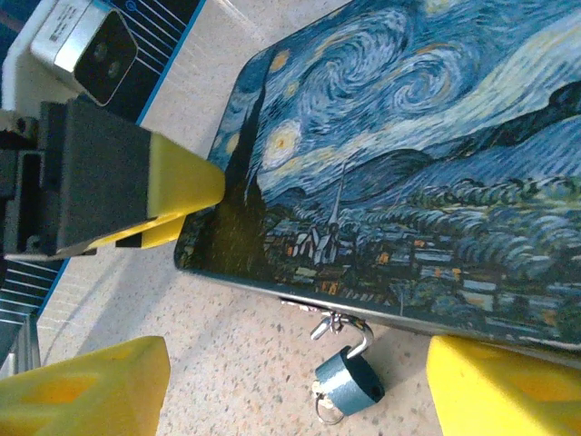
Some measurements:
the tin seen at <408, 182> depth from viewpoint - 9.8cm
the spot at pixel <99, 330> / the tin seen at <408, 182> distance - 41.7cm
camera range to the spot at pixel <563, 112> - 7.6cm
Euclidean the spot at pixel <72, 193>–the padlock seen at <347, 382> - 13.1cm
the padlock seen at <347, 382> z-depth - 14.6cm
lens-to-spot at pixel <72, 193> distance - 13.1cm
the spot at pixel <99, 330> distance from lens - 40.2cm
